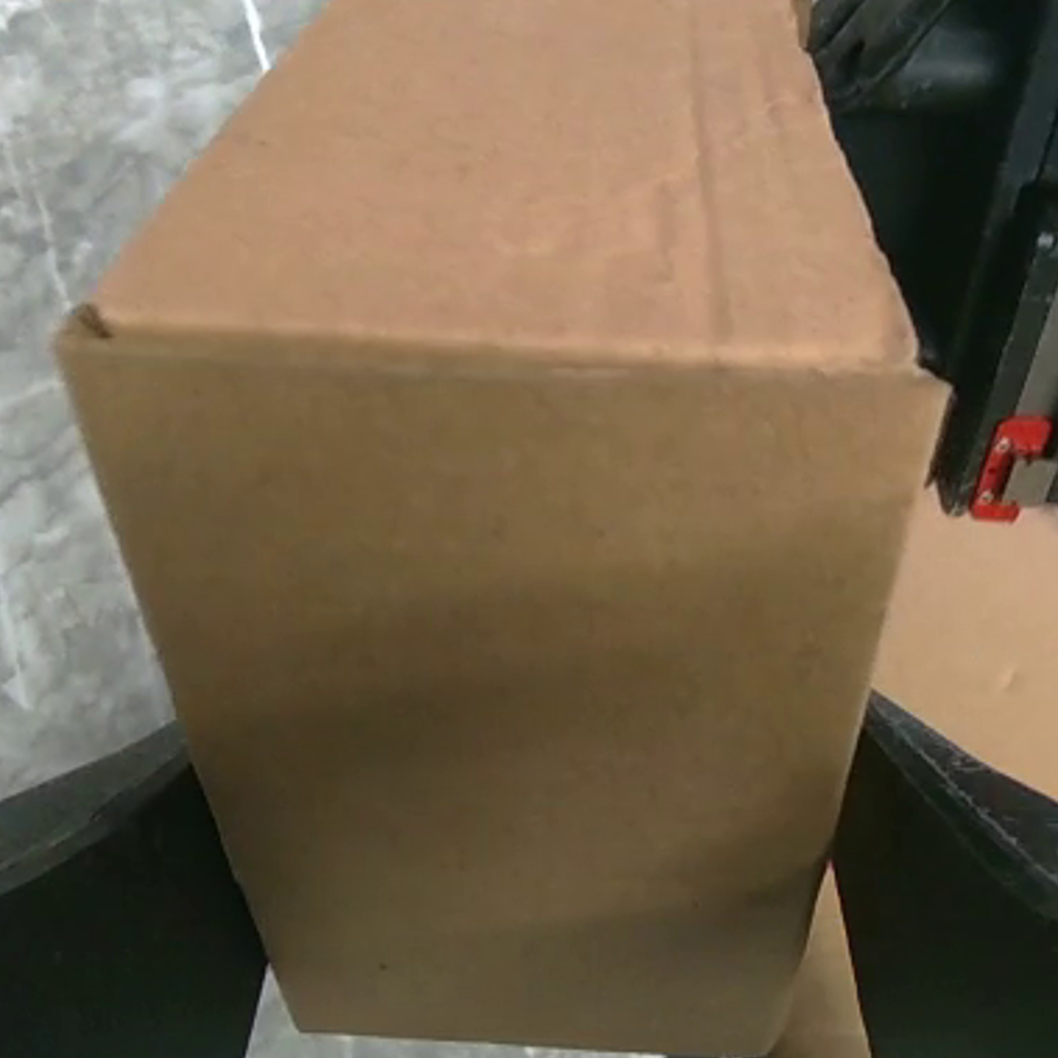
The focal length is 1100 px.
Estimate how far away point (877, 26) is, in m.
0.142
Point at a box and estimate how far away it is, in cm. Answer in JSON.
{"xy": [509, 414], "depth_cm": 7.3}
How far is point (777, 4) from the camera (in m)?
0.129
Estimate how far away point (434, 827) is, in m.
0.103
